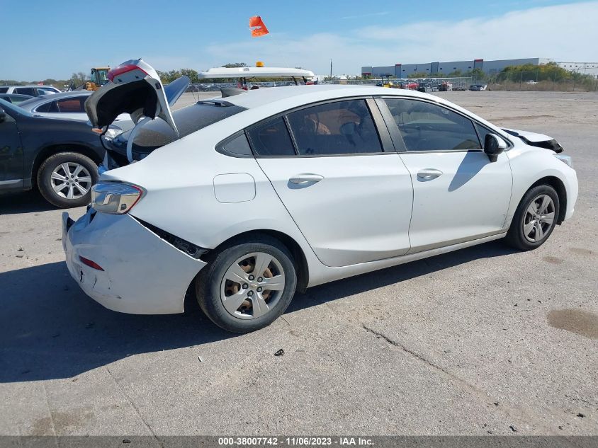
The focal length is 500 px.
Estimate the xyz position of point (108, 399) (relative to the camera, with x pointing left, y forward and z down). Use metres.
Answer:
(1.12, 2.94, 1.03)

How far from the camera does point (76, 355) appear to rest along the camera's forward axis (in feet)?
11.2

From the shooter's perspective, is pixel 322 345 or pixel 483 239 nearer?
pixel 322 345

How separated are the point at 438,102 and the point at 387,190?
112 centimetres

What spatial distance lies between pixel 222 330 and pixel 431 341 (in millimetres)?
1510

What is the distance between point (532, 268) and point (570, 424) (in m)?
2.33

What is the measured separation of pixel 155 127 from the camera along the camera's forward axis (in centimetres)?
374

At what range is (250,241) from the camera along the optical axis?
11.3ft

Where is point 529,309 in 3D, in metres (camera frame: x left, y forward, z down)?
(-1.82, 3.96, 0.68)

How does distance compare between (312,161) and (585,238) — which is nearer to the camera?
(312,161)

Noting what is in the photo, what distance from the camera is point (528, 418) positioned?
2730 millimetres

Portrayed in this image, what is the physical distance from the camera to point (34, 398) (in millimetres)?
2948

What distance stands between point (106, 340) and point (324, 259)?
1.68m

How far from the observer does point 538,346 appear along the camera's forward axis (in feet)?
11.3

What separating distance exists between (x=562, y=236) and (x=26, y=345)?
5394 millimetres

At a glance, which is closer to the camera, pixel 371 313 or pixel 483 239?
pixel 371 313

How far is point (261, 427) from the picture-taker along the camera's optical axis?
2690mm

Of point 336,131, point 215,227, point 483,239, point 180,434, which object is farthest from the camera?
point 483,239

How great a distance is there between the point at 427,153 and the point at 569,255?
2.08 meters

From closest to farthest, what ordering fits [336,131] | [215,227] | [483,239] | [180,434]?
[180,434], [215,227], [336,131], [483,239]

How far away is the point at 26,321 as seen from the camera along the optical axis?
3.87 m

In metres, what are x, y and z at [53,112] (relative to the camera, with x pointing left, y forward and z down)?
(4.13, 8.43, -1.87)

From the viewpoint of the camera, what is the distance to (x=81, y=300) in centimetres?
421
